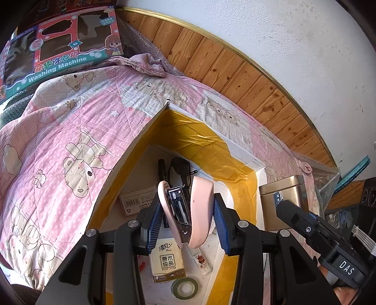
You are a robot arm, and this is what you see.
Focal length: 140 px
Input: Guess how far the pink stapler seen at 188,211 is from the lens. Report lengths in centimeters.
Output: about 10 cm
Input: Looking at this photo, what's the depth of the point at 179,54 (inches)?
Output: about 19 in
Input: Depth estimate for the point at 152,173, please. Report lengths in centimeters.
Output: about 28 cm
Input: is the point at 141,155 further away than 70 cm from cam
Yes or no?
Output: no
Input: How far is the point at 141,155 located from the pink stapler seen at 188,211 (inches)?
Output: about 8 in
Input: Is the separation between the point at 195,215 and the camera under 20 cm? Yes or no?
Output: yes
